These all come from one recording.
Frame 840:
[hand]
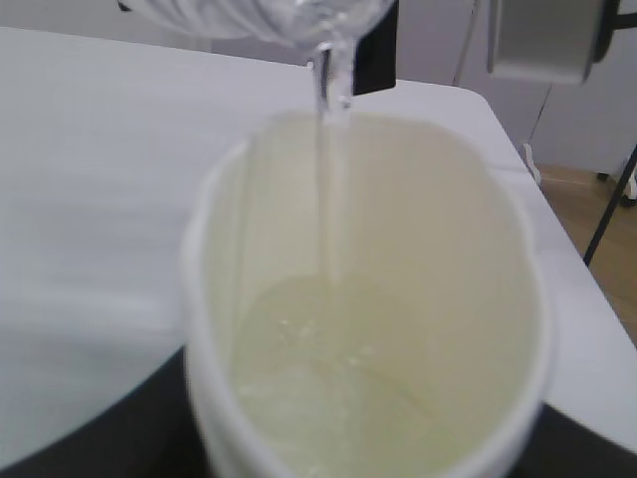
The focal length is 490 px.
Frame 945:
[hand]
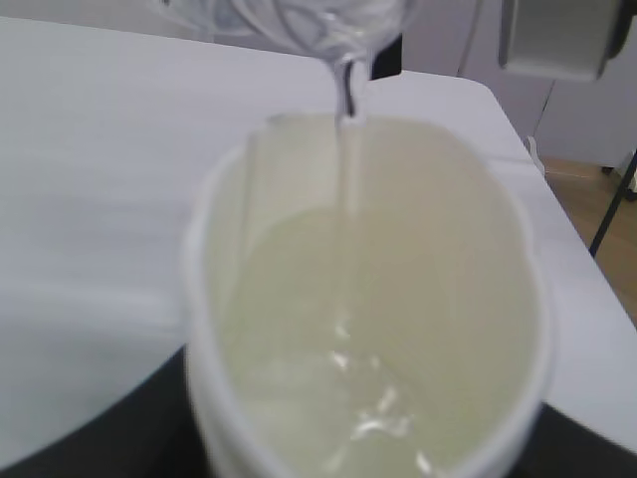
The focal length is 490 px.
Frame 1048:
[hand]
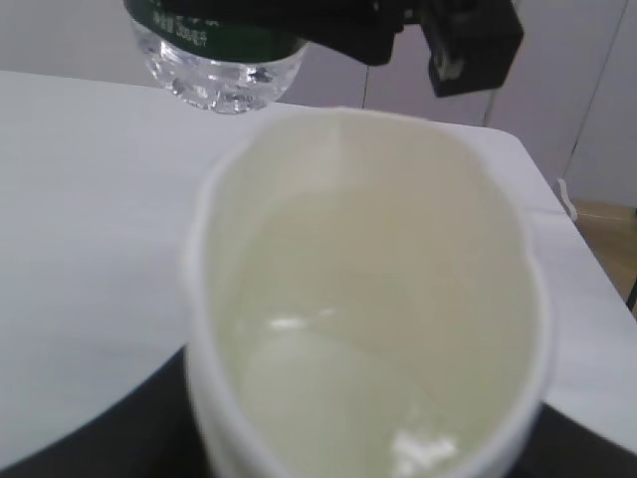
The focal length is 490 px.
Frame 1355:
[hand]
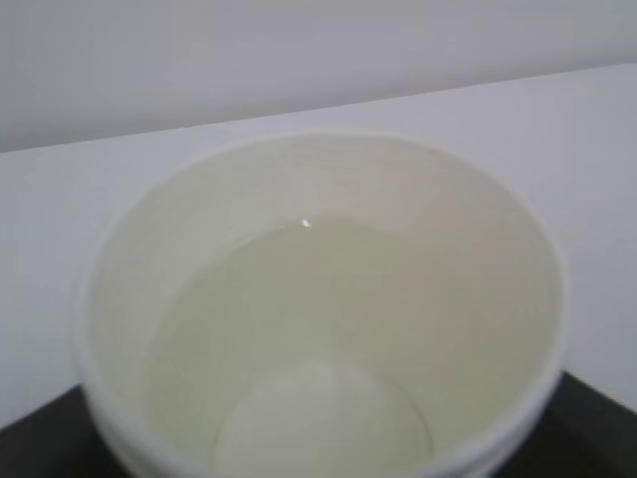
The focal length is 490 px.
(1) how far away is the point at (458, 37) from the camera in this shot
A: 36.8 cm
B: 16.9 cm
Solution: A
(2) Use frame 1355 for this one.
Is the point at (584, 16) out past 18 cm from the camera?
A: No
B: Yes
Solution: B
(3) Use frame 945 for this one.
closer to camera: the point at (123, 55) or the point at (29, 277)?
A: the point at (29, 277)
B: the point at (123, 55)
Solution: A
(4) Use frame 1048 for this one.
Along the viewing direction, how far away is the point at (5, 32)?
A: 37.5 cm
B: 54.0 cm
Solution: B
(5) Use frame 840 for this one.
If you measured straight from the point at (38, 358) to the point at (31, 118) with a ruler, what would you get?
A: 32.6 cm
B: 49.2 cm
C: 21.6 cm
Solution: C
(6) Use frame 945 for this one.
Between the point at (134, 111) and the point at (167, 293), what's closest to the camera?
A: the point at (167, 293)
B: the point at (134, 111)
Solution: A
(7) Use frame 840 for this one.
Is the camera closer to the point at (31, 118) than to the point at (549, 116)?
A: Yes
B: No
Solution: A
